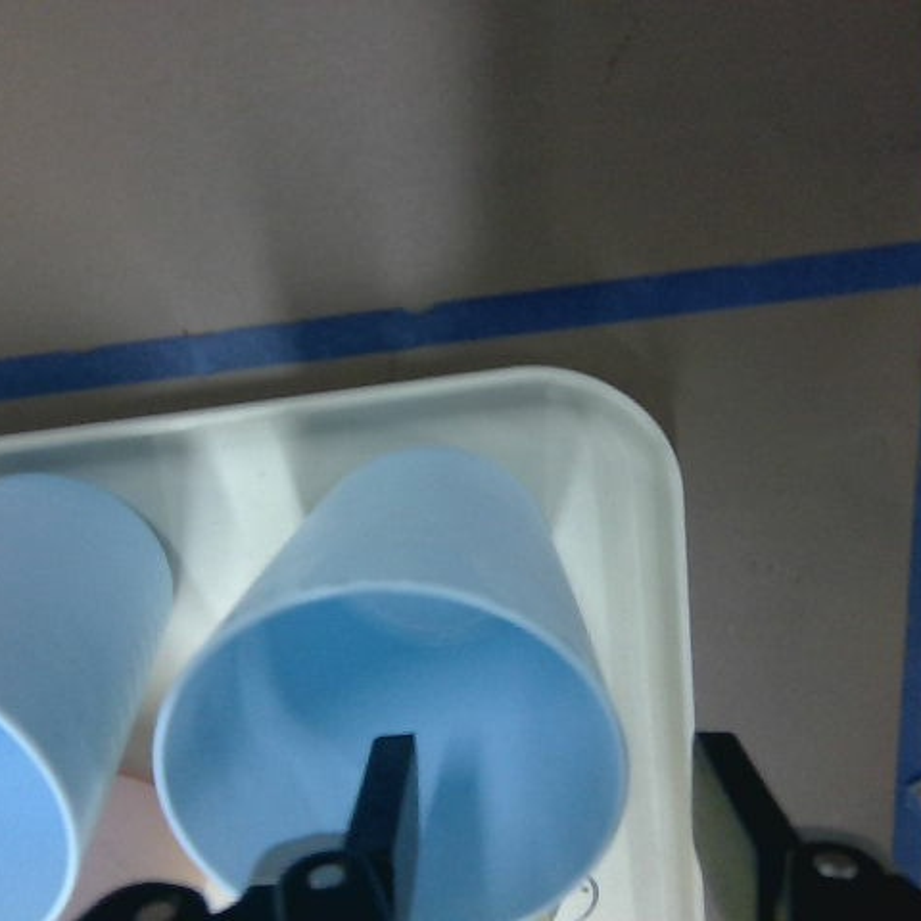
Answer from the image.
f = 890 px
how far should the hand go to the side and up or down to be in front of the pale blue IKEA cup at (401, 636)
Use centimeters. Answer in JSON. Positive means right and down.
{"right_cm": -3.4, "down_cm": -0.7}

Along the tool's pointing axis, how far past the tip is the pale blue IKEA cup at (401, 636)? Use centimeters. Answer in JSON.
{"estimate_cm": 6.4}

is it lined up with the cream tray at (645, 461) within 2 centimetres or not
Answer in JSON.
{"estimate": false}

Estimate depth: the cream tray at (645, 461). Use centimeters. Answer in JSON.
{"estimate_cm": 20.8}

